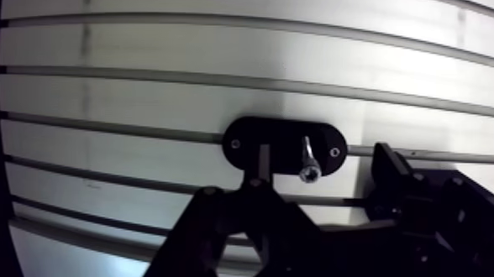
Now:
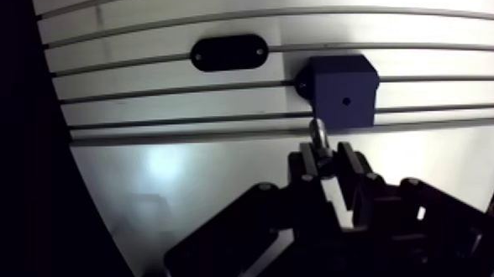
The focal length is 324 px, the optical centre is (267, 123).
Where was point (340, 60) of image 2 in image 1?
[438, 175]
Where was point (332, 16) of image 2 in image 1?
[432, 112]
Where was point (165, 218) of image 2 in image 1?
out of view
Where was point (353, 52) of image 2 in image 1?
[446, 166]
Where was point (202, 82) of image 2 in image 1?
[230, 184]
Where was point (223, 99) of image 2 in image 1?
hidden
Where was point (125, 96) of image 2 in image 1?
[100, 177]
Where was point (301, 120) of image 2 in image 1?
hidden
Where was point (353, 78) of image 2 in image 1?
hidden
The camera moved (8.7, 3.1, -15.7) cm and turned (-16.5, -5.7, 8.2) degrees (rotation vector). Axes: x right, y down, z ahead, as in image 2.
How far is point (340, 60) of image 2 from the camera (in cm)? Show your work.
Same point in image 1: (438, 175)
Lens distortion: too large to triangulate
Depth ≈ 40.2 cm
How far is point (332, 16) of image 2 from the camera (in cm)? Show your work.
Same point in image 1: (432, 112)
Lens distortion: too large to triangulate
Depth ≈ 39.6 cm
